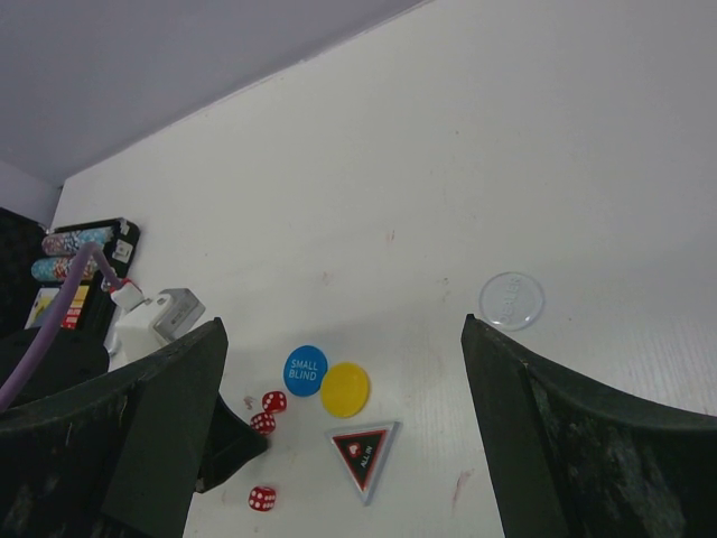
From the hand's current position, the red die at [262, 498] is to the left.
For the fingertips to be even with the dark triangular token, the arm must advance 0.046 meters.
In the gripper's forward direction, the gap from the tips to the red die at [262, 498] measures 0.019 meters.
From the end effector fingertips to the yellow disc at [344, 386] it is 0.273 meters.
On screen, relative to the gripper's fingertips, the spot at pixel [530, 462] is lower.
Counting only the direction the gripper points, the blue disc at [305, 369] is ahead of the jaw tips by 0.126 meters.
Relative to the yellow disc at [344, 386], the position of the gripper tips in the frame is higher.
